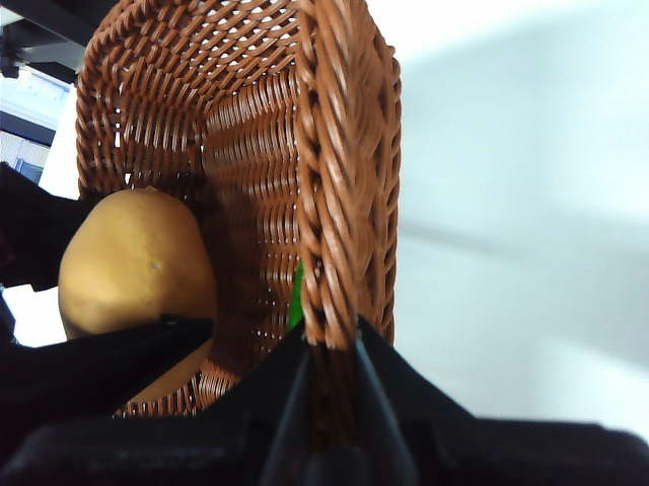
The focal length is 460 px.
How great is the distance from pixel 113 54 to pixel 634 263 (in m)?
0.281

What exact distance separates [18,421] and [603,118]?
0.300 meters

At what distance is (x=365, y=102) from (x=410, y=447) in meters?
0.086

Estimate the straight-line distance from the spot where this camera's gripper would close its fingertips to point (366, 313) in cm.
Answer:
1.4

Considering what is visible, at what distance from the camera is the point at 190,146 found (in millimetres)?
260

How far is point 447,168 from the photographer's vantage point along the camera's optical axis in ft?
1.025

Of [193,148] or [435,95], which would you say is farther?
[435,95]

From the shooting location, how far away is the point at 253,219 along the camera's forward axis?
0.229 metres

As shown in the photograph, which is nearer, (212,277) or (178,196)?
(212,277)

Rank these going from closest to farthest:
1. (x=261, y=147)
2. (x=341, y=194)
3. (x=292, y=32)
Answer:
(x=341, y=194) → (x=292, y=32) → (x=261, y=147)

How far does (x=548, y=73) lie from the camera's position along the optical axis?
282 mm

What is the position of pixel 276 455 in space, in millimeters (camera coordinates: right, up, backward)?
(-10, -36, -78)

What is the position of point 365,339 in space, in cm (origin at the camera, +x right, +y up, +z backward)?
(0.8, -2.4, -11.3)

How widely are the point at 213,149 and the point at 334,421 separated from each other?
184 millimetres

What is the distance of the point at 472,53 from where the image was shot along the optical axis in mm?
320

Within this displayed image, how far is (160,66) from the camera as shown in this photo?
0.235 metres

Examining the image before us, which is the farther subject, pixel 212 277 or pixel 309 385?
pixel 212 277

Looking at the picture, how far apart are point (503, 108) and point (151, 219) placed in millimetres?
225

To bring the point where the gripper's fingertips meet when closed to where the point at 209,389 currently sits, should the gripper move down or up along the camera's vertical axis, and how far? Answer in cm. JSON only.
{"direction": "down", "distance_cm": 5.0}

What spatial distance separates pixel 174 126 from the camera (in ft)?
0.837

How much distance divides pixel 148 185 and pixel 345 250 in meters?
0.183

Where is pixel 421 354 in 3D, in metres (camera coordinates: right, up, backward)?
(0.058, -0.074, -0.297)

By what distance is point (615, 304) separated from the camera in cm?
23.4

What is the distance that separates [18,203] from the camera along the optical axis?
220 mm

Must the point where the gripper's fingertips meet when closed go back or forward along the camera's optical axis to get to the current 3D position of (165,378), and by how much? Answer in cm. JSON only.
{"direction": "forward", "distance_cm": 7.3}

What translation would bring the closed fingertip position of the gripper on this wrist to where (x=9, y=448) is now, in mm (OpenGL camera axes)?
(-99, -33, -14)

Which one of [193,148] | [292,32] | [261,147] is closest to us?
[292,32]
